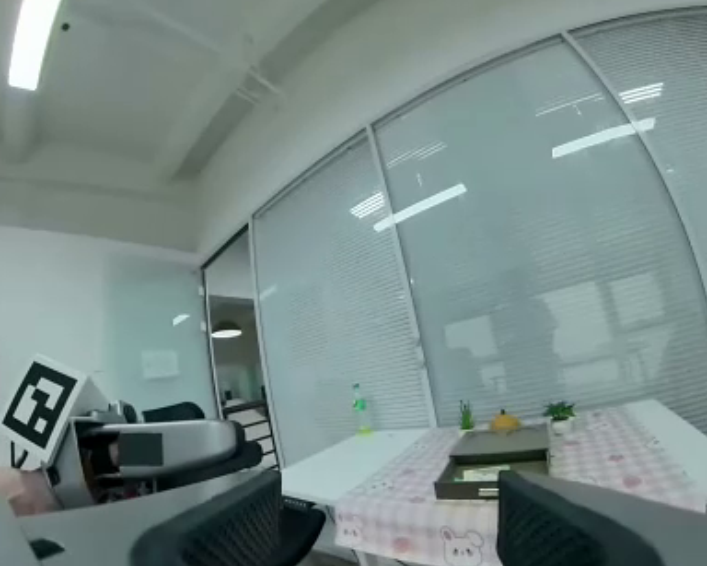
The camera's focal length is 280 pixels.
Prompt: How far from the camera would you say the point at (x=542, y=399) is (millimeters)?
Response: 780 mm

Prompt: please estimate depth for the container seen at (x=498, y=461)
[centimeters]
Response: 49.9 cm

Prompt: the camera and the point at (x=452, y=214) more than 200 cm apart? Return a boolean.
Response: false

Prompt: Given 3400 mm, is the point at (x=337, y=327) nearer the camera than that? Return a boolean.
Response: true

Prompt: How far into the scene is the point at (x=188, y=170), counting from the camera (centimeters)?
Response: 292.2 cm

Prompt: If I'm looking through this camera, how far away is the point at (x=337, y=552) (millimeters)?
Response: 1176 mm

